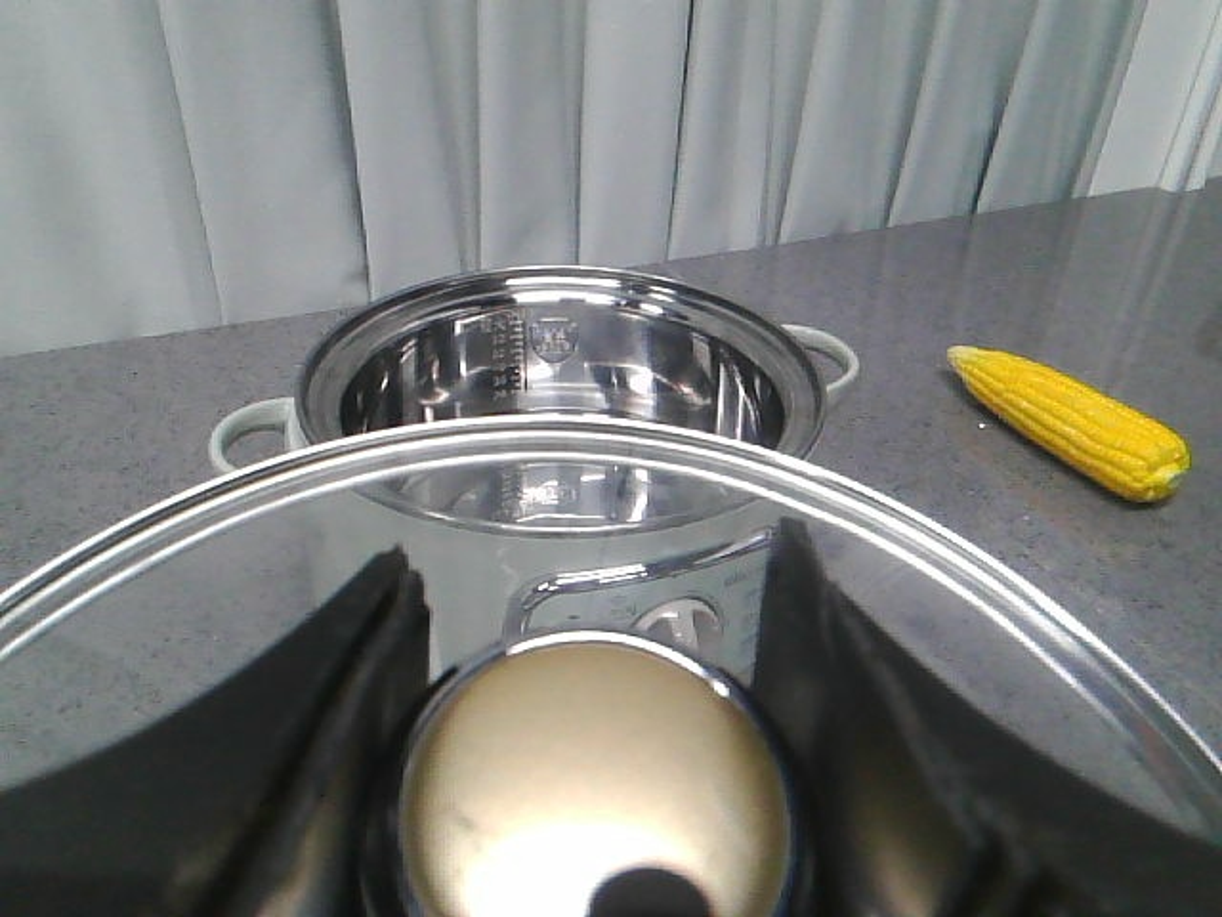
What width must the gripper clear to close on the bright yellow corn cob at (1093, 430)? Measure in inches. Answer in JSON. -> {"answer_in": 2.0}
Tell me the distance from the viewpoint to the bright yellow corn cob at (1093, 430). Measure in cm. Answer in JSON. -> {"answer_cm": 58.6}
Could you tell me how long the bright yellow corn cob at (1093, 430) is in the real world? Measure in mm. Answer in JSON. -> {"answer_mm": 181}
